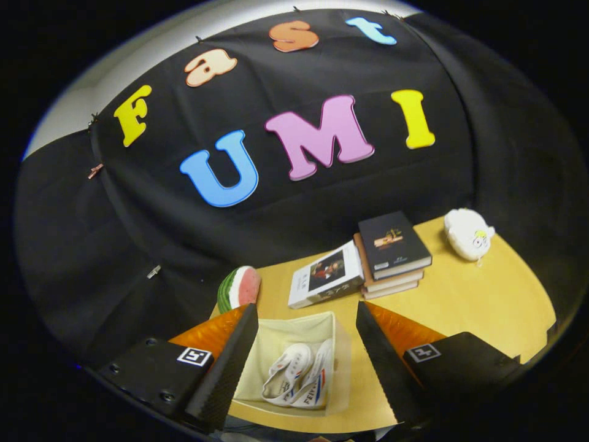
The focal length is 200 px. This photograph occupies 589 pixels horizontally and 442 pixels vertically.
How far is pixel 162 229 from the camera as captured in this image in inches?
35.27

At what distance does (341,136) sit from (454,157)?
56.7 centimetres

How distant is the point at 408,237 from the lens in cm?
53.4

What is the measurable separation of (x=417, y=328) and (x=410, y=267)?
0.43 m

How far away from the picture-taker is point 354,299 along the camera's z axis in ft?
1.80

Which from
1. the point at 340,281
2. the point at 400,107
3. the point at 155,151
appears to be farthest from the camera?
the point at 155,151

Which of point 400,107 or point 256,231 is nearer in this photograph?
point 400,107

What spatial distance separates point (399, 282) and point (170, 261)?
3.571ft

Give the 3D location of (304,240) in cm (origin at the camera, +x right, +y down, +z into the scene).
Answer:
(4.6, 10.1, 91.4)

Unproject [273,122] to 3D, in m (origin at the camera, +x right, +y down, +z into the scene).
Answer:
(-0.083, -0.423, 0.669)

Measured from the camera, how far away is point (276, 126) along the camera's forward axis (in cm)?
67.7

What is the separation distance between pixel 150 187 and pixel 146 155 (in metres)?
0.18

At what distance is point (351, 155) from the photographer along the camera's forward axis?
719mm

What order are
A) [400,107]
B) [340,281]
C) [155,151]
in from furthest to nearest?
[155,151], [400,107], [340,281]

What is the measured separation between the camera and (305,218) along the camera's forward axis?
2.838 feet

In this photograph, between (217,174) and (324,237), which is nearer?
(217,174)

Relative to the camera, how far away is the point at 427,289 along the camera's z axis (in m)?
0.46

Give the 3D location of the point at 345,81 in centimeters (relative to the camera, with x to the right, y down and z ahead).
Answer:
(17.7, -61.1, 57.0)

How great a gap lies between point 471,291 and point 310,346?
483mm

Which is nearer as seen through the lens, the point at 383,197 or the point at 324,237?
the point at 383,197

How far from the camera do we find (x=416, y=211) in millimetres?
815

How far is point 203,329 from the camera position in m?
0.10

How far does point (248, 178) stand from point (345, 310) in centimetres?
65.6
